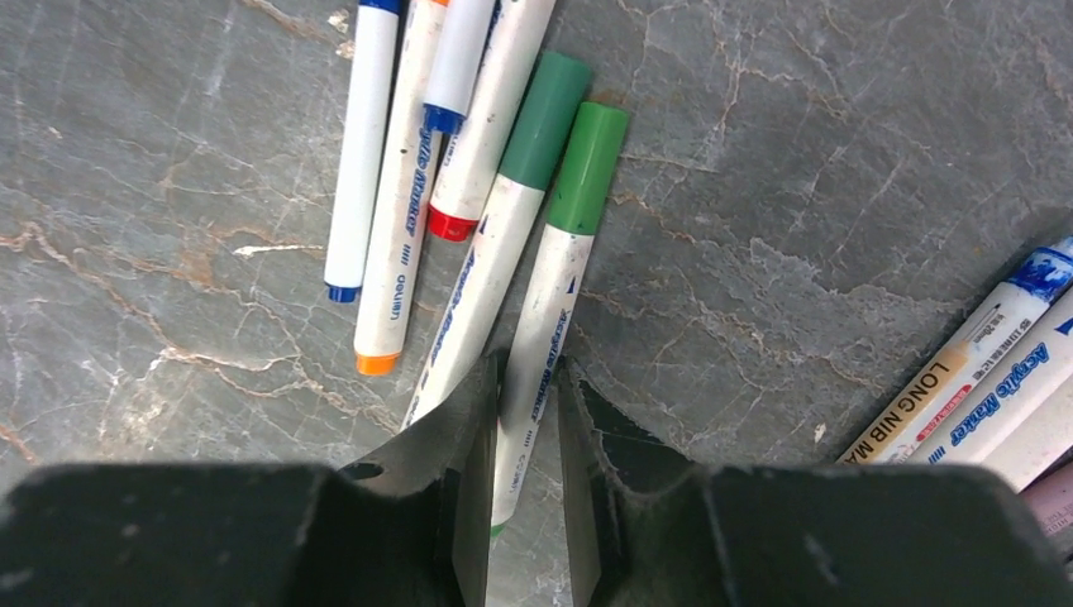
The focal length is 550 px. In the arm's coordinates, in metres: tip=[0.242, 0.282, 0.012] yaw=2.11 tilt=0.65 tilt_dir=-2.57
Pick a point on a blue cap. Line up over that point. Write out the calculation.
Blue cap: at (444, 120)
Spot straight below the gripper: (527, 366)
Gap right in the picture ≈ -0.019 m
Gap up in the picture ≈ 0.062 m
Picture right, in the arm's axes = (cos(yaw), sin(yaw)) = (cos(2.11), sin(2.11)) = (-0.513, 0.858)
Picture up, in the arm's axes = (-sin(yaw), cos(yaw)) = (-0.858, -0.513)
Move = gap right × picture right + gap up × picture up = -0.019 × (-0.513, 0.858) + 0.062 × (-0.858, -0.513) = (-0.043, -0.048) m
Goal = tip + move = (0.242, 0.282) + (-0.043, -0.048) = (0.199, 0.234) m
Length of the move = √((-0.043)² + (-0.048)²) = 0.064 m
Lined up already (within 0.02 m)? 0.064 ≥ 0.02, so no
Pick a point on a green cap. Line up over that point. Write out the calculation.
Green cap: at (557, 87)
Spot straight below the gripper: (527, 366)
Gap right in the picture ≈ 0.007 m
Gap up in the picture ≈ 0.070 m
Picture right, in the arm's axes = (cos(yaw), sin(yaw)) = (cos(2.11), sin(2.11)) = (-0.513, 0.858)
Picture up, in the arm's axes = (-sin(yaw), cos(yaw)) = (-0.858, -0.513)
Move = gap right × picture right + gap up × picture up = 0.007 × (-0.513, 0.858) + 0.070 × (-0.858, -0.513) = (-0.064, -0.030) m
Goal = tip + move = (0.242, 0.282) + (-0.064, -0.030) = (0.178, 0.252) m
Length of the move = √((-0.064)² + (-0.030)²) = 0.071 m
Lined up already (within 0.02 m)? 0.071 ≥ 0.02, so no
